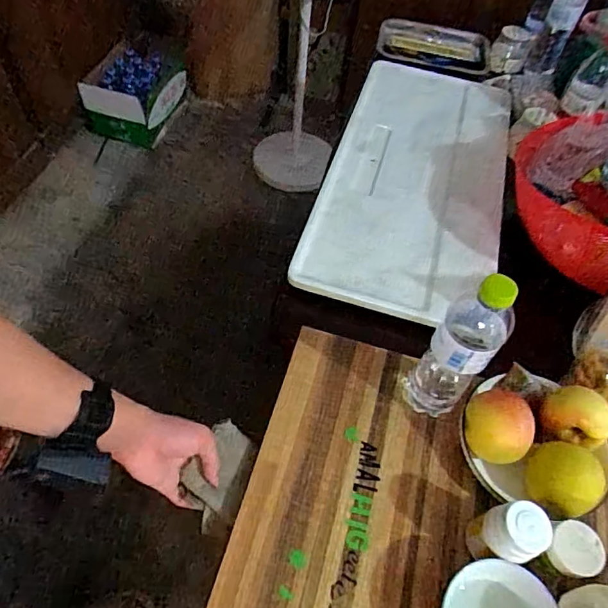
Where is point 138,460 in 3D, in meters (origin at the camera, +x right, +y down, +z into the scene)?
(-0.171, 0.163, 0.524)

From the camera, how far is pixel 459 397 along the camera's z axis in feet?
1.981

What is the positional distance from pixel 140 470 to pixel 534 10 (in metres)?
1.203

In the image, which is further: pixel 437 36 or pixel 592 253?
pixel 437 36

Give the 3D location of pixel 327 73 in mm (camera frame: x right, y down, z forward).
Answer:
(94, -922, 2017)

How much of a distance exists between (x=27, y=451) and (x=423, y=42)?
1.152m

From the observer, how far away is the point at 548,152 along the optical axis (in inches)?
32.80

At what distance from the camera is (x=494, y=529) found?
18.94 inches

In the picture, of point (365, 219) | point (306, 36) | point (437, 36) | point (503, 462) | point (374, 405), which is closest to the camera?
point (503, 462)

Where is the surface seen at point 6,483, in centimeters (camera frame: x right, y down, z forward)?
(-53.6, 32.4, 90.9)

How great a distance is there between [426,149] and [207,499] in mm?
710

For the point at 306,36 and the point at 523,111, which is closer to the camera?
the point at 523,111

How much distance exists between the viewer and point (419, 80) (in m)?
1.045

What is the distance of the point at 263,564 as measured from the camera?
20.47 inches

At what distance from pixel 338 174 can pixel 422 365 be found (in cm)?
40.2

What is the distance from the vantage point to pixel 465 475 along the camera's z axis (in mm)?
588

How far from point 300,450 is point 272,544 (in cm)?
10.3

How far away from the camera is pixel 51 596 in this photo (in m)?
1.066

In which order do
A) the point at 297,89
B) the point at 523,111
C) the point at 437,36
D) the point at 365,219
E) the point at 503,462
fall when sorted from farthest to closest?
the point at 297,89 → the point at 437,36 → the point at 523,111 → the point at 365,219 → the point at 503,462

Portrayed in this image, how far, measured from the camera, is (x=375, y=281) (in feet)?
2.404

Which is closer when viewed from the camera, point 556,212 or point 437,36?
point 556,212

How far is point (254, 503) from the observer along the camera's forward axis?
555mm

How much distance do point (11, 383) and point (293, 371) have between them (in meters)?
0.314
